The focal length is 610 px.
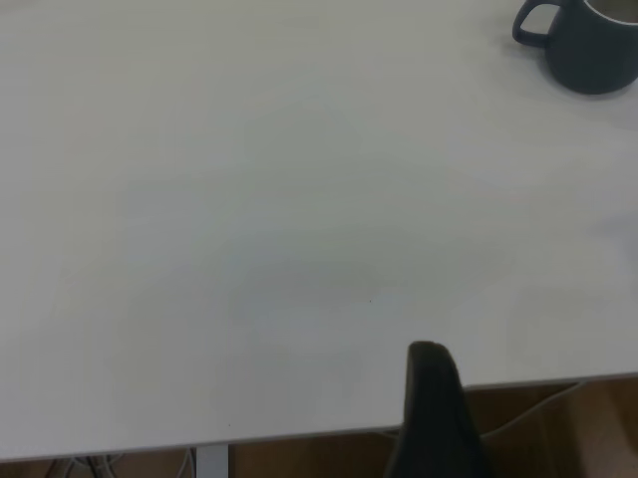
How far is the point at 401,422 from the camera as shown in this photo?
0.095 m

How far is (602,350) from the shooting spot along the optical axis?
470mm

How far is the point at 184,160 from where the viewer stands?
54.7 cm

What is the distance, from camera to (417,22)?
61.3 cm

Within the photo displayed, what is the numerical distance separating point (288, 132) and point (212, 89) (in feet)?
0.290

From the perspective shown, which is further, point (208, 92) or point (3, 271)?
point (208, 92)

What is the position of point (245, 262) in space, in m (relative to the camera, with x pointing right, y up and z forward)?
(-0.066, -0.013, 0.504)

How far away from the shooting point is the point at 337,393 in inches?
18.06

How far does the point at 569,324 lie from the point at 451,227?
0.119 m

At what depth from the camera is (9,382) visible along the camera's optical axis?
0.465m

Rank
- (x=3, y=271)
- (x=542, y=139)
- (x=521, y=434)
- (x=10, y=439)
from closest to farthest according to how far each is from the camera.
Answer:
1. (x=10, y=439)
2. (x=3, y=271)
3. (x=542, y=139)
4. (x=521, y=434)

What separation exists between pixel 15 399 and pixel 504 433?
0.837m

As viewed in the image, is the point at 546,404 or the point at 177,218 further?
the point at 546,404

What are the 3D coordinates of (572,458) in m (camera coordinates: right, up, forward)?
(0.418, -0.360, 1.044)

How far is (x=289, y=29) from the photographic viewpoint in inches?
24.05

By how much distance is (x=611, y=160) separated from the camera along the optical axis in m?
0.542

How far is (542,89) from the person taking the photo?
0.576m

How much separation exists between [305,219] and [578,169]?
243 millimetres

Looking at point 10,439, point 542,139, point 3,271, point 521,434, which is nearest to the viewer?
point 10,439

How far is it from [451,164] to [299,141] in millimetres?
137

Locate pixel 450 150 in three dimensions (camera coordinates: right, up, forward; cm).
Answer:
(11.1, 8.6, 54.8)

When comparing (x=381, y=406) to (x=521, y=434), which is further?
(x=521, y=434)

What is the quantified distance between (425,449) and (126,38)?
60.8 centimetres
